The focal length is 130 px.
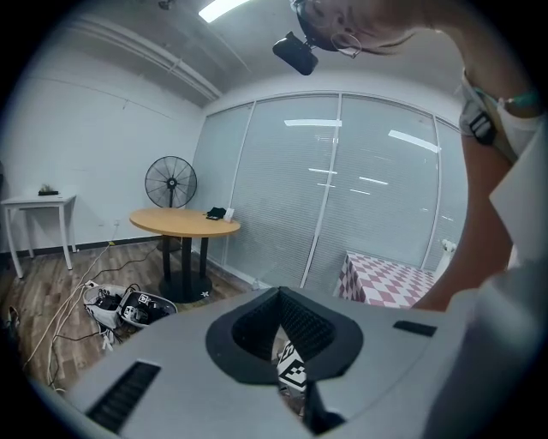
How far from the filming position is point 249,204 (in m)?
1.452

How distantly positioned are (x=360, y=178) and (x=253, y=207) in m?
1.113

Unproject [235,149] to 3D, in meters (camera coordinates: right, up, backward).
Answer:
(-0.530, 0.931, -1.527)

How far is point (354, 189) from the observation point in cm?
102.0

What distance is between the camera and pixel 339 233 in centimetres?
108.2

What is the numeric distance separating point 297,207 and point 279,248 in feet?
1.501

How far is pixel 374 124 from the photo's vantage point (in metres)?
0.887

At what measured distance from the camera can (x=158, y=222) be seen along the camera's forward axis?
28.13 inches

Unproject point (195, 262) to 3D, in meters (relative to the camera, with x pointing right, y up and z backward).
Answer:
(-1.133, -0.596, -1.618)

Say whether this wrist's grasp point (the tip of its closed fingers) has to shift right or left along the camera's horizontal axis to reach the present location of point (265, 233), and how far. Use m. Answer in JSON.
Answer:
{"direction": "left", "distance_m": 0.122}

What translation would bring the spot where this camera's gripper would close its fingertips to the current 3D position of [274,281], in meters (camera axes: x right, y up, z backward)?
(-0.021, -0.621, -1.243)

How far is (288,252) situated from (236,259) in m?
0.711

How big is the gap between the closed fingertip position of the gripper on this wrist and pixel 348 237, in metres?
1.141

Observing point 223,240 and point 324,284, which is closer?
point 324,284

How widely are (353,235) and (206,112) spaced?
2983 mm

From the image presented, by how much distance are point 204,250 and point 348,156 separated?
1738 millimetres

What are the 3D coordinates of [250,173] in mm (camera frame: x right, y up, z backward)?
(-291, 547, -1434)

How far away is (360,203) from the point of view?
3.286 ft

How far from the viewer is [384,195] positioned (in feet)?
2.993

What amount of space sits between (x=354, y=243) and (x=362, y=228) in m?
0.151

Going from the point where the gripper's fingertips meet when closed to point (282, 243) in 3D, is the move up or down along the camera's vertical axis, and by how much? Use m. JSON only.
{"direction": "down", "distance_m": 0.174}

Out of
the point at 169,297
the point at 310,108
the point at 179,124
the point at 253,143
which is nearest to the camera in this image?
the point at 169,297

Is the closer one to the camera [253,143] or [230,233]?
[230,233]

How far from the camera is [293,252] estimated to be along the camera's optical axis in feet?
4.123

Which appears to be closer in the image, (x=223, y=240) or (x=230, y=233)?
(x=230, y=233)

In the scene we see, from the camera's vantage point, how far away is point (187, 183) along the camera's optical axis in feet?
5.854

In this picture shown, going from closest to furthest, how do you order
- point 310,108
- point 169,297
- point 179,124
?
point 169,297, point 310,108, point 179,124
